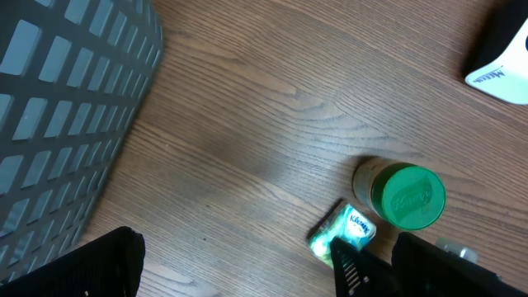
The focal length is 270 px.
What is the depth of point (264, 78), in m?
0.34
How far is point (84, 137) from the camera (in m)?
0.22
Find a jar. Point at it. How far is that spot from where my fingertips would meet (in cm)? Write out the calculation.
Where the fingertips would meet: pixel (262, 244), depth: about 9.5 cm
Jar: pixel (398, 188), depth: about 26.2 cm
Ahead = object depth - fingertip depth = 26.2 - 9.5 = 16.7 cm
Right of the fingertips: about 13.2 cm
Down from the fingertips: about 0.5 cm
Straight-line distance = sqrt(ahead^2 + right^2 + down^2) = sqrt(16.7^2 + 13.2^2 + 0.5^2) = 21.3 cm
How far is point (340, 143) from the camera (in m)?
0.34
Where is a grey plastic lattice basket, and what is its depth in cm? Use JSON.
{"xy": [81, 45], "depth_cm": 16.4}
